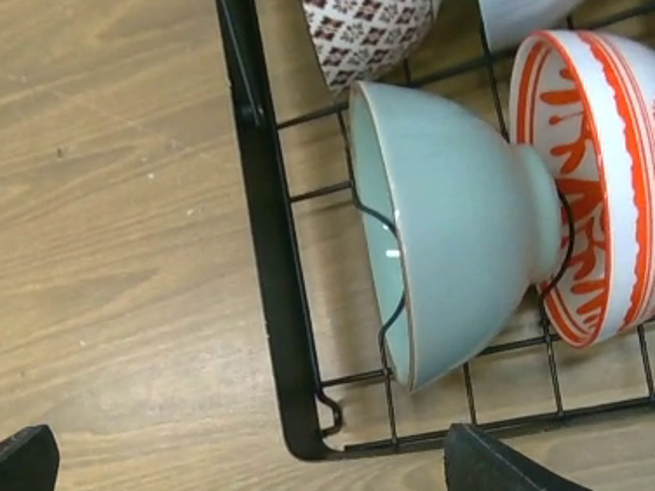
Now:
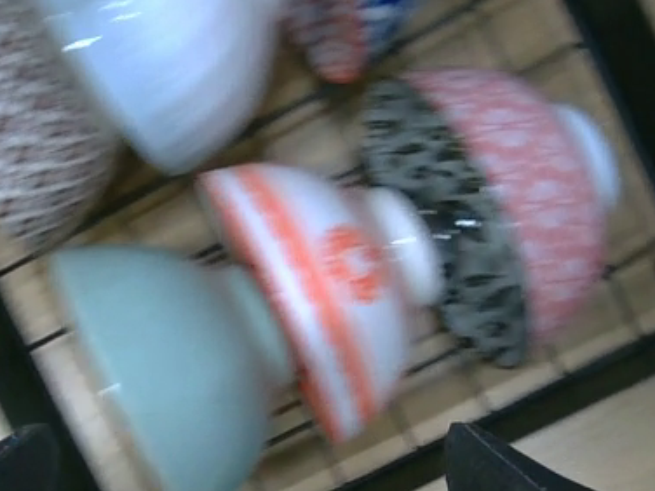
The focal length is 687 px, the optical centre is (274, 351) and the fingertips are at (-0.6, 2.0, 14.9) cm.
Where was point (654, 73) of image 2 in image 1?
out of view
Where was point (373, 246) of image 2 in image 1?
out of view
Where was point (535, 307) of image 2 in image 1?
out of view
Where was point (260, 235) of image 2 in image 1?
[589, 83]
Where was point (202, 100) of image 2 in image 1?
out of view
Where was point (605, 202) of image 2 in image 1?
out of view
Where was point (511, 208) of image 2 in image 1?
out of view
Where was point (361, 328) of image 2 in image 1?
out of view
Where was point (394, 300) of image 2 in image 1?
out of view
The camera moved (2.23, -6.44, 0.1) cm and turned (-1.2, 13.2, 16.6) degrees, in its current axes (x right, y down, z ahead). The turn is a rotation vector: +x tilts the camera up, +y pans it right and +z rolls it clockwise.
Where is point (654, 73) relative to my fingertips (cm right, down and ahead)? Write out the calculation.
In image 1: out of view, so can't triangulate
Depth by eye ≈ 25.5 cm
Right of the camera ≈ 14.3 cm
Down from the camera ≈ -10.5 cm
From the fingertips = (right, down, depth) - fingertips = (14.3, -10.5, 25.5) - (-0.6, 2.0, 14.9) = (14.9, -12.5, 10.6) cm
Would closing now pinch that exact spot? no
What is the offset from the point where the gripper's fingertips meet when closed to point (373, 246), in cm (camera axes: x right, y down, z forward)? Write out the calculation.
In image 1: out of view, so can't triangulate
Depth by eye ≈ 22.0 cm
Right of the camera = (x - centre x) * depth / focal length = (373 - 274) * 22.0 / 687 = 3.2 cm
Down from the camera = (y - centre y) * depth / focal length = (246 - 351) * 22.0 / 687 = -3.4 cm
From the fingertips = (right, down, depth) - fingertips = (3.2, -3.4, 22.0) - (-0.6, 2.0, 14.9) = (3.8, -5.4, 7.1) cm
Would closing now pinch that exact spot? no
